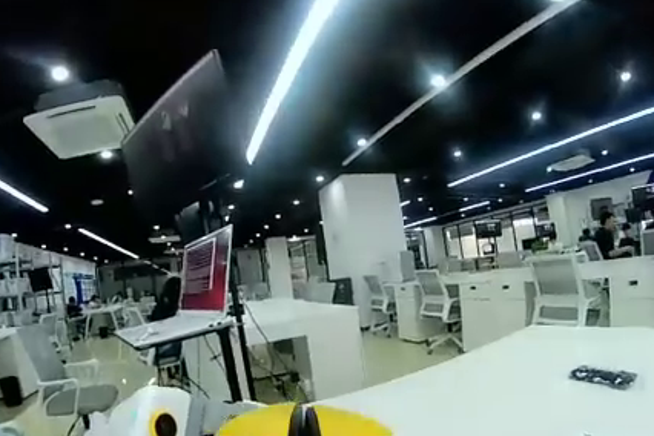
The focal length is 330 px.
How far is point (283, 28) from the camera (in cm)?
197.9
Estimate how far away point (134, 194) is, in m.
1.040
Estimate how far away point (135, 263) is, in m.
5.304
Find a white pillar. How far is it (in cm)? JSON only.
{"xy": [358, 204], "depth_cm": 473.3}
